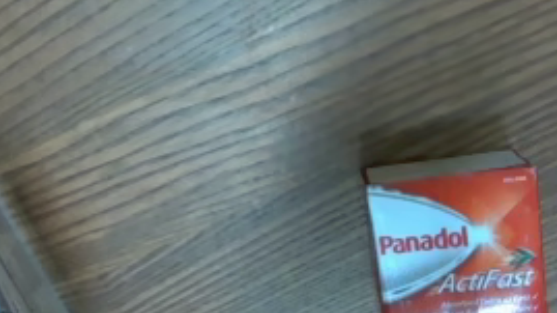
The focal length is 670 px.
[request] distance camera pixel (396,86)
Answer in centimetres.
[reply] about 31.5 centimeters
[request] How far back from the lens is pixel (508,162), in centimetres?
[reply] about 29.6 centimeters
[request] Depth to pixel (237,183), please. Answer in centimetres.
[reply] about 32.9 centimeters
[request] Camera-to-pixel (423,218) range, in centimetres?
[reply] about 29.5 centimeters
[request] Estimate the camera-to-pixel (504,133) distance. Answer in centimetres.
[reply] about 31.7 centimeters
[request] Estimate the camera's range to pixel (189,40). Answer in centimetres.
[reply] about 31.6 centimeters
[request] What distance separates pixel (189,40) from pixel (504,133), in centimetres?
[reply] about 15.3 centimeters
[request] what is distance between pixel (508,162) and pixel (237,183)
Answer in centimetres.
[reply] about 12.4 centimeters
